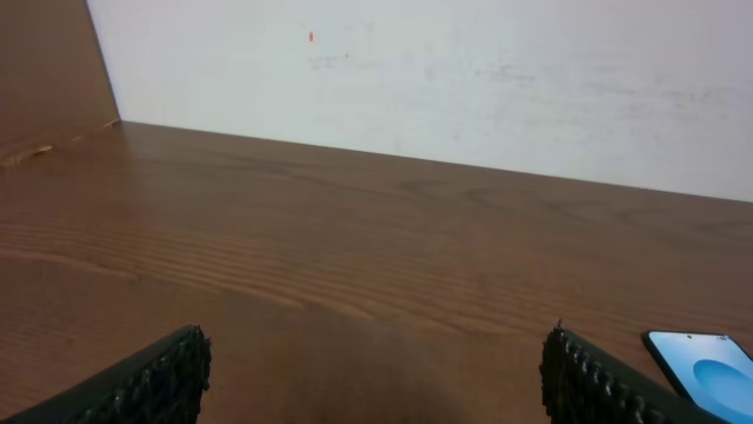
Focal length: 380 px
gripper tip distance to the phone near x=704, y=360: 33.9 cm.
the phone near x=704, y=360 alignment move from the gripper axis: Right by 25.7 cm; down by 16.5 cm.
